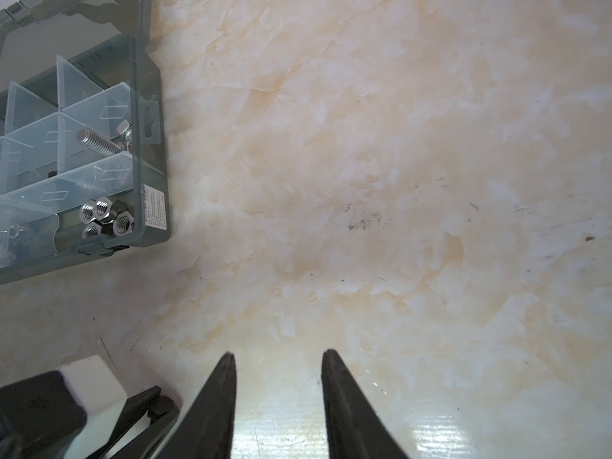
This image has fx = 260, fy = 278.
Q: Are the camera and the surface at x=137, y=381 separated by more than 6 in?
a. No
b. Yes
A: b
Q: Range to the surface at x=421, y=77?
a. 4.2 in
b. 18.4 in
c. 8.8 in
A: c
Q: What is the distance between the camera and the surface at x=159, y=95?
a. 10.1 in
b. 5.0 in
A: a
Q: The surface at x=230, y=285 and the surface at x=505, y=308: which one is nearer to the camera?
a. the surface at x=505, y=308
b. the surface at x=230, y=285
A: a
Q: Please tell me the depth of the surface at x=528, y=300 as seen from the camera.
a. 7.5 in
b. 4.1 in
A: a
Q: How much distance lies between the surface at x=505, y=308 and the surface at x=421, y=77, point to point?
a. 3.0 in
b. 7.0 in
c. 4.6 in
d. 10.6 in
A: b
